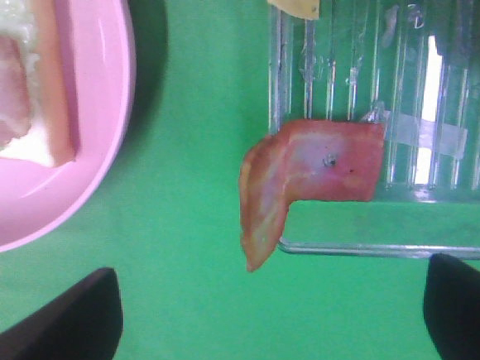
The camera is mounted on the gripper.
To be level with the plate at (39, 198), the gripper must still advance 108 millimeters.
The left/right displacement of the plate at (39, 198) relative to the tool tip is 119 millimeters left.
